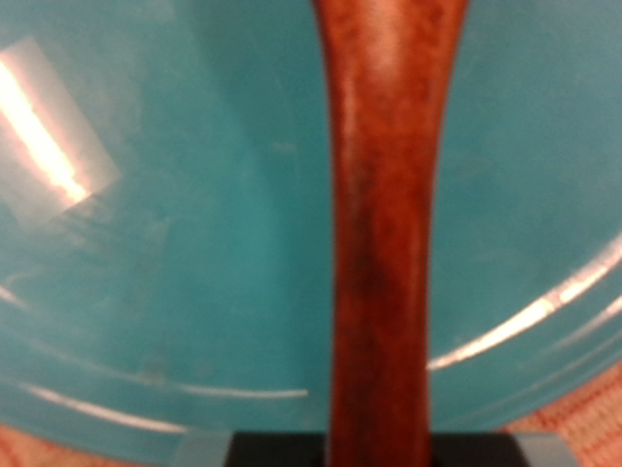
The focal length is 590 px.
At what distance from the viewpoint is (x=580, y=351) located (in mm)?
92

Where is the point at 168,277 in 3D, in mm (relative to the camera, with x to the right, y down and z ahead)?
(-23, 7, 88)

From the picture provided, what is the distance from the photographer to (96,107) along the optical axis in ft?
0.29

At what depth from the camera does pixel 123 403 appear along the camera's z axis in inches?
3.42

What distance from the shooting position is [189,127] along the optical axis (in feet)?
0.29

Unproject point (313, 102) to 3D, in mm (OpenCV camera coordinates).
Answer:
(-1, -19, 89)

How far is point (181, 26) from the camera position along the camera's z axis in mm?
88

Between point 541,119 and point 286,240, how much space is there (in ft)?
0.14

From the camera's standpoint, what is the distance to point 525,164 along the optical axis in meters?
0.09

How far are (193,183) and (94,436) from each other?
3.9cm

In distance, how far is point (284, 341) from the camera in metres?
0.09

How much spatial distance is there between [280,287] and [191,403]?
2.1 centimetres

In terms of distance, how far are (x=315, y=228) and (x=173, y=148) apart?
0.02m

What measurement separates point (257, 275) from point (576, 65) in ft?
0.19

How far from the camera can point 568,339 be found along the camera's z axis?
0.09m

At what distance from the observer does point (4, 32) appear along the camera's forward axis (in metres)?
0.09

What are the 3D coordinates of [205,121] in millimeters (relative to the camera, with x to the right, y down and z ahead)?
(-17, -16, 88)

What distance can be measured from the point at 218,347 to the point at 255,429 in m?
0.01
